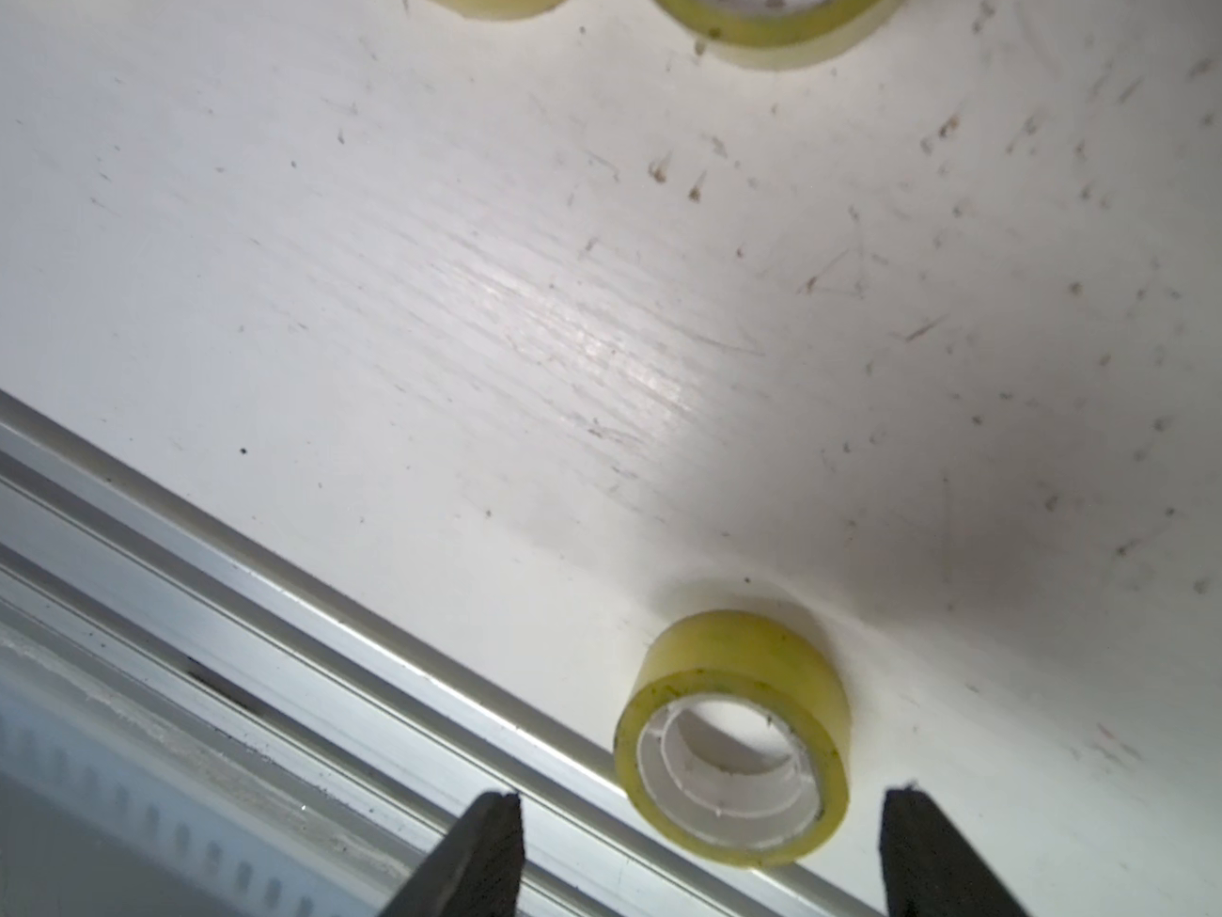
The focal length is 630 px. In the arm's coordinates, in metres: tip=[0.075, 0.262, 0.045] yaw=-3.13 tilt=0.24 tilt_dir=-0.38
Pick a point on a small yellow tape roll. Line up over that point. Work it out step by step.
Small yellow tape roll: pixel (746, 806)
Where the gripper would land: (723, 715)
Offset right in the image ~ 0.005 m
Offset up in the image ~ -0.026 m
Image right, in the arm's axes = (cos(yaw), sin(yaw)) = (cos(-3.13), sin(-3.13)) = (-1.000, -0.012)
Image up, in the arm's axes = (-sin(yaw), cos(yaw)) = (0.012, -1.000)
Move = offset right * image right + offset up * image up = 0.005 * (-1.000, -0.012) + (-0.026) * (0.012, -1.000) = (-0.005, 0.026) m
Goal = tip + move = (0.075, 0.262) + (-0.005, 0.026) = (0.070, 0.288) m
Distance to move = sqrt((-0.005)**2 + 0.026**2) = 0.026 m
Lined up to begin with (within 0.02 m)? 0.026 >= 0.02, so no
